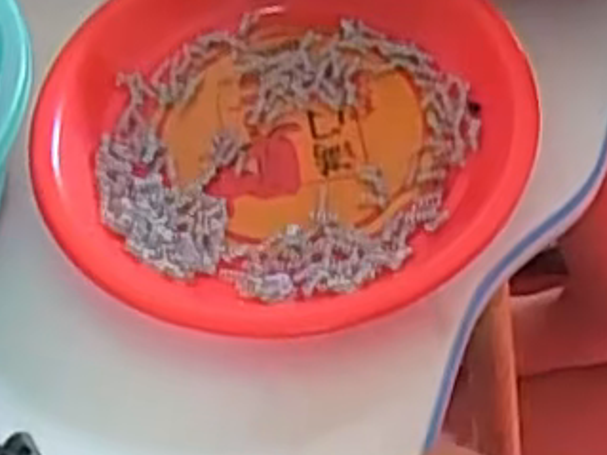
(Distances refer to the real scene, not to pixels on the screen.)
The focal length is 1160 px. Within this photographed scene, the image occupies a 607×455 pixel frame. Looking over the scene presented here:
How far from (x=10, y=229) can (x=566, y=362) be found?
0.78 metres

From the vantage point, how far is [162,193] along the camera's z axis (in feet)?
1.78

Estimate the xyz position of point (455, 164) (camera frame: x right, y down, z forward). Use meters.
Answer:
(0.071, -0.029, 0.535)

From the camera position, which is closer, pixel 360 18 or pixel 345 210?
pixel 345 210

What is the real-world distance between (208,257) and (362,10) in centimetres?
15.7

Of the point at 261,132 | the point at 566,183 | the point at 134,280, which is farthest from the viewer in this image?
the point at 566,183

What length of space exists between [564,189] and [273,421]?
0.818ft

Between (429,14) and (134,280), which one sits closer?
(134,280)

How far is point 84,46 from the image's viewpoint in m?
0.58

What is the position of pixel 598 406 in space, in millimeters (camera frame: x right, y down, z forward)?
(303, 184, 1184)

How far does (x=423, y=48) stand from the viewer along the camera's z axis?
1.886 ft

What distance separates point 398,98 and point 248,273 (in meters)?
0.12

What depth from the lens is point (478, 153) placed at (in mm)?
540

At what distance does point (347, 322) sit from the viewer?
1.573 ft

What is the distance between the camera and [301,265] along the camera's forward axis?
51.2 cm

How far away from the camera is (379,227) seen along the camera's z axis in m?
0.52

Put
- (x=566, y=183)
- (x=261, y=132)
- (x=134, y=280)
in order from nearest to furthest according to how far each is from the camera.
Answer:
(x=134, y=280) → (x=261, y=132) → (x=566, y=183)

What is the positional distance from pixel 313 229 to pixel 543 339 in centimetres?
70.3

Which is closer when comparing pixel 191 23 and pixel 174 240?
pixel 174 240

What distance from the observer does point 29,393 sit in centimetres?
49.0

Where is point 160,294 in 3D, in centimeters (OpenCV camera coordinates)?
(-6.1, 2.8, 50.1)

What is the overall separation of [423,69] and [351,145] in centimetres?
5.8

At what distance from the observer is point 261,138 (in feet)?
1.83
